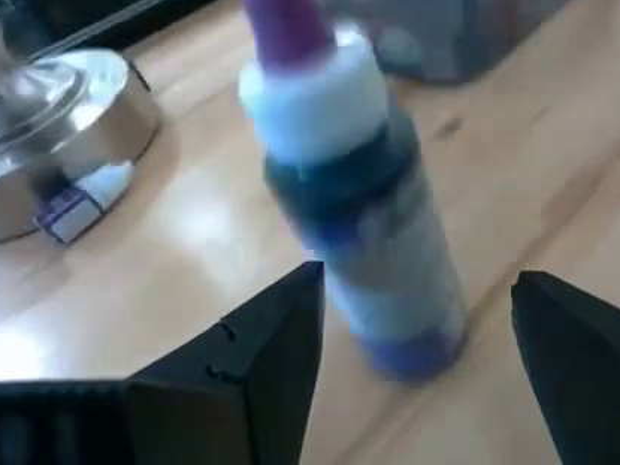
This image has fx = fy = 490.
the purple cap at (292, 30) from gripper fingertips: 2.4 inches
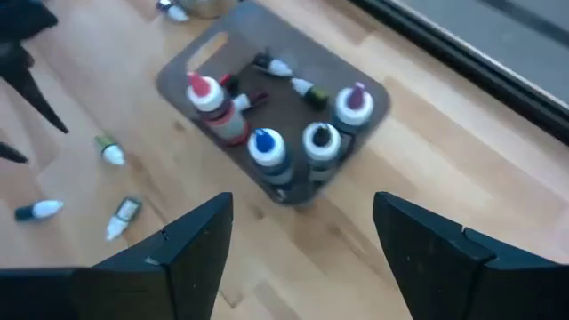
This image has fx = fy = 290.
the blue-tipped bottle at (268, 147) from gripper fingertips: 4.7 inches
